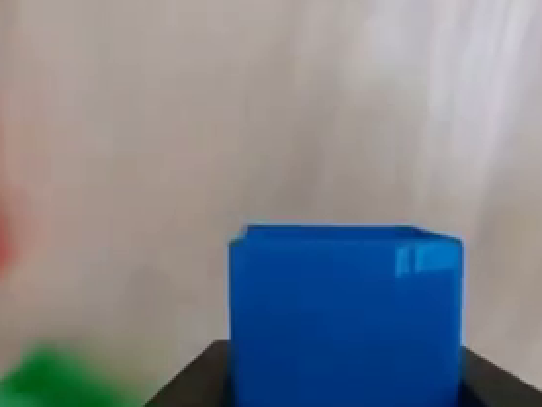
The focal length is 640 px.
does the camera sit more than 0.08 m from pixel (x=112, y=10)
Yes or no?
Yes
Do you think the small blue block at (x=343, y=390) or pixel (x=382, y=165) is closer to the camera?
The small blue block at (x=343, y=390) is closer to the camera.
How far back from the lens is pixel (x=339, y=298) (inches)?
It's about 3 in away.
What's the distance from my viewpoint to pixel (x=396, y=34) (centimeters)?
About 17 cm from the camera.
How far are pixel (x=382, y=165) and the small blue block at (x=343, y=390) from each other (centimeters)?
10 cm
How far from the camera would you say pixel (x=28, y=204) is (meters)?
0.18 m.
